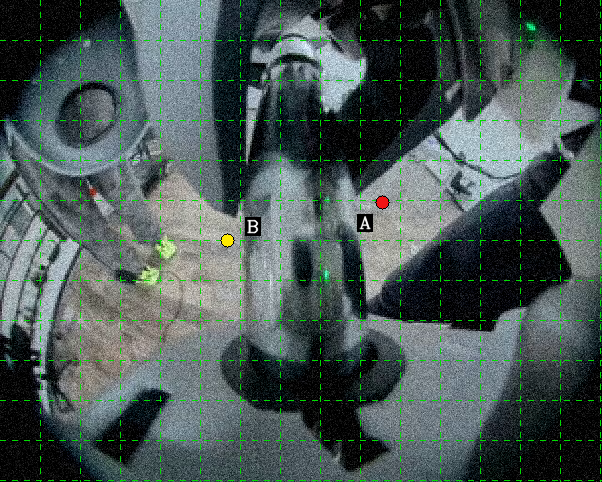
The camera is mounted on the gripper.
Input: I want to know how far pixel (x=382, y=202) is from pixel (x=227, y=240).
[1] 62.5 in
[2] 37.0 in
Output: 1
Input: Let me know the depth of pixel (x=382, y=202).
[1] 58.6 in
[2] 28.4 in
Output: 1
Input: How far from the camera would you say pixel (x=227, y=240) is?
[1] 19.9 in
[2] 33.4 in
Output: 2
